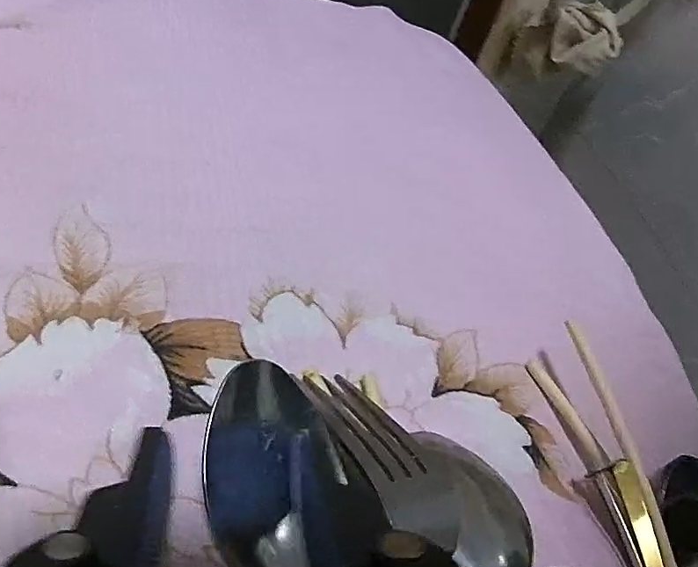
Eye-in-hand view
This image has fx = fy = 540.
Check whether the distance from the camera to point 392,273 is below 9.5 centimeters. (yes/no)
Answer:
no
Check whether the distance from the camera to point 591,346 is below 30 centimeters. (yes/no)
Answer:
yes
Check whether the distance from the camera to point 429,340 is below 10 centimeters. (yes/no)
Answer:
no
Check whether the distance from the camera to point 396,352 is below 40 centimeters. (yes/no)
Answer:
yes
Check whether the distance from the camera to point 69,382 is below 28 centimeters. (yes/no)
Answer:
yes
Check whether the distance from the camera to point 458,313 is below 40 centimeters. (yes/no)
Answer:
yes
